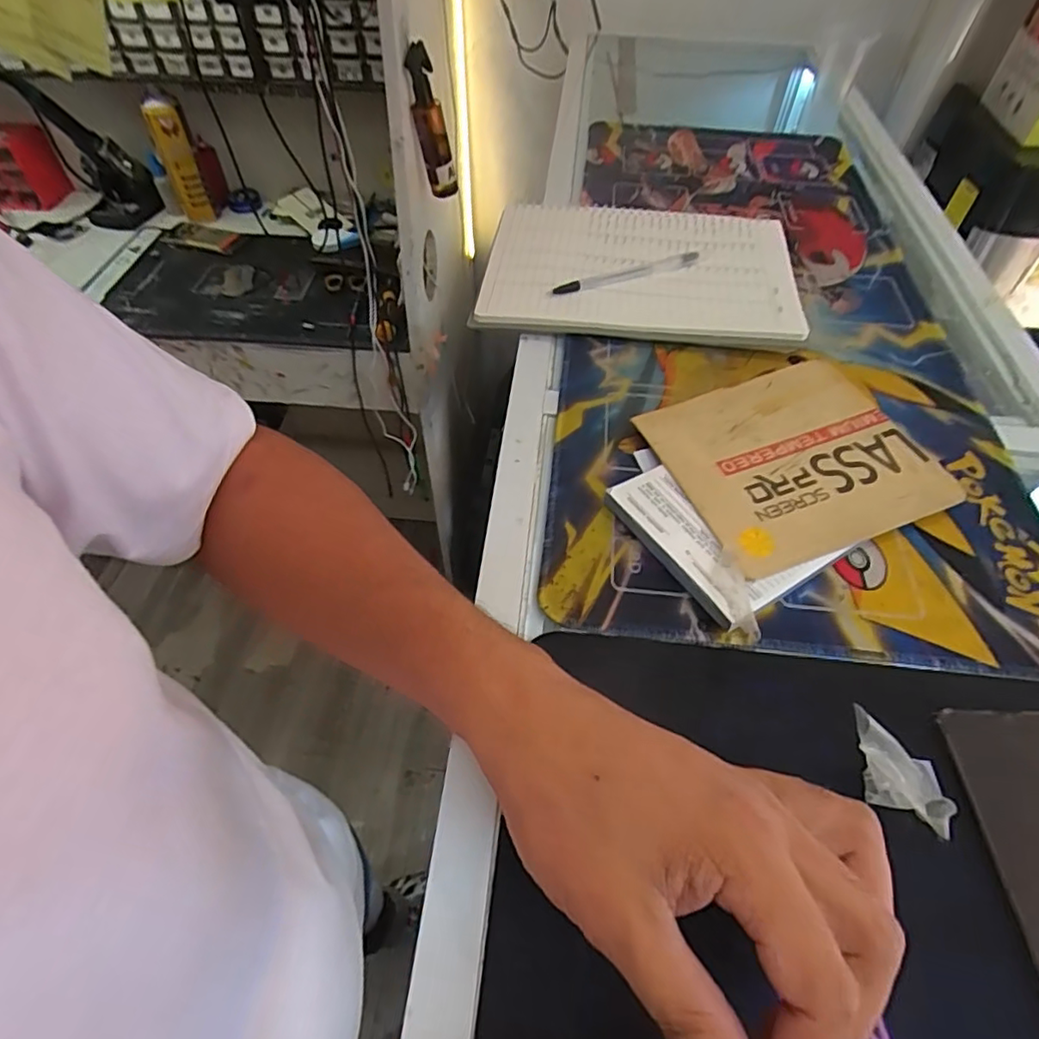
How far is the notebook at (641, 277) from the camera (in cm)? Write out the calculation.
Endpoints: (476, 300), (808, 323)
Physical size ~ 28.9 cm
Apparent size = sqrt((808 - 476)**2 + (323 - 300)**2) = 333 px
Focal length ~ 600 px
Distance from the camera = focal length * physical size / apparent size = 600 * 28.9 / 333 = 52.1 cm
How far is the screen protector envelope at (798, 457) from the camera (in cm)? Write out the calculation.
Endpoints: (634, 417), (962, 499)
Physical size ~ 21.8 cm
Apparent size = sqrt((962 - 634)**2 + (499 - 417)**2) = 338 px
Distance from the camera = focal length * physical size / apparent size = 600 * 21.8 / 338 = 38.7 cm
